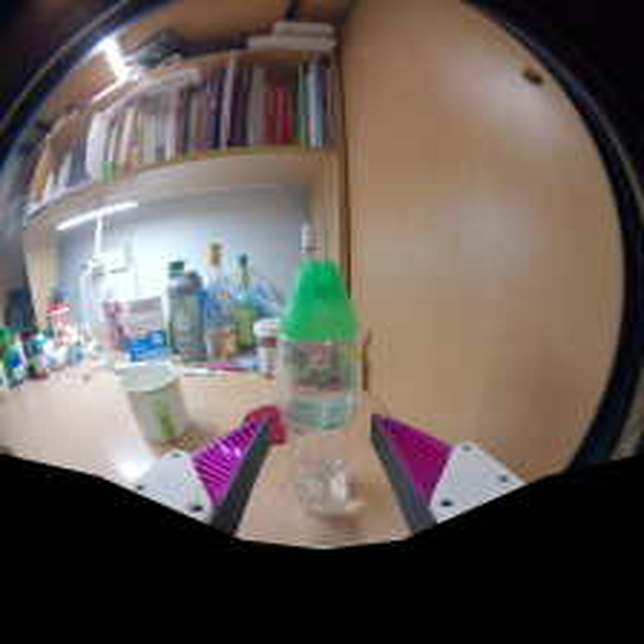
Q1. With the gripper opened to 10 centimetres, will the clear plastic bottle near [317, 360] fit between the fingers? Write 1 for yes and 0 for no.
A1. 1

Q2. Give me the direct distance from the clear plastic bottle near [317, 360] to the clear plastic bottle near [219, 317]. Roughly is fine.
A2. approximately 45 centimetres

